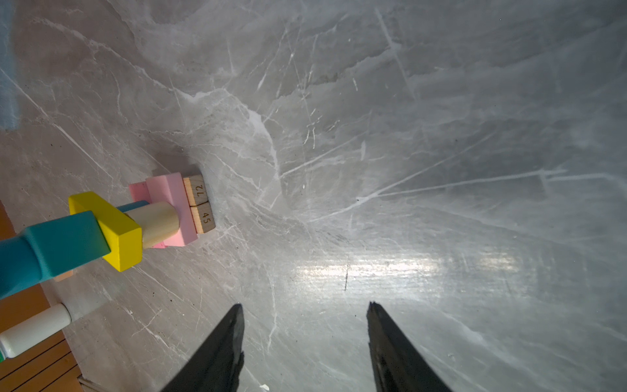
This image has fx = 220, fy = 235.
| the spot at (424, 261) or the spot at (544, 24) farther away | The spot at (424, 261). |
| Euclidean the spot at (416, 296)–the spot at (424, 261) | 1.0in. |
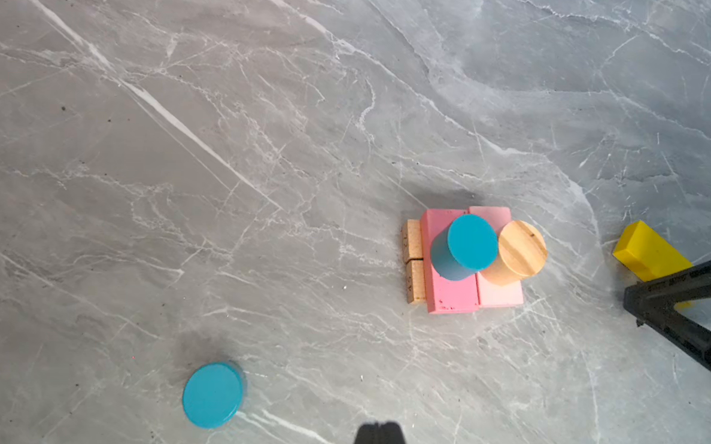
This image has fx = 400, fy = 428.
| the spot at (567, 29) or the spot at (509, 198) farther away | The spot at (567, 29). |
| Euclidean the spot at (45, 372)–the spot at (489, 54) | 14.5in. |
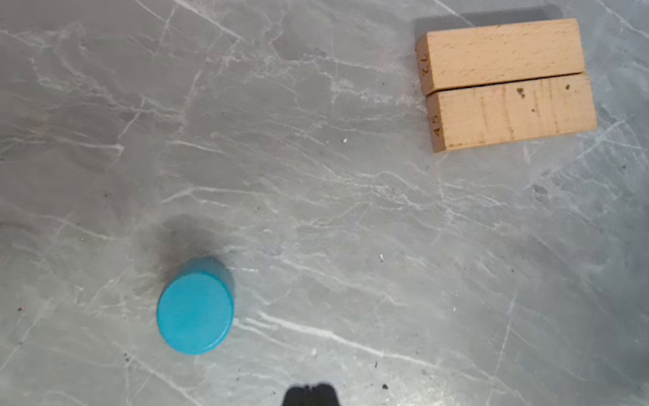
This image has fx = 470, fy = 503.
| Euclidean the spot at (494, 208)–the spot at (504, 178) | 0.6in. |
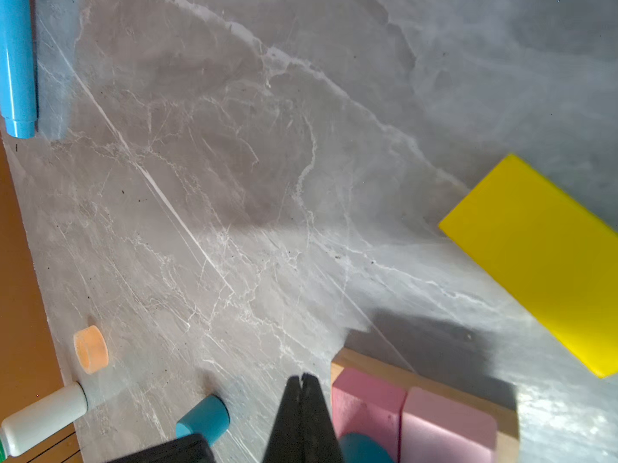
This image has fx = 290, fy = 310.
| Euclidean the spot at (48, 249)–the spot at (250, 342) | 15.9in. |
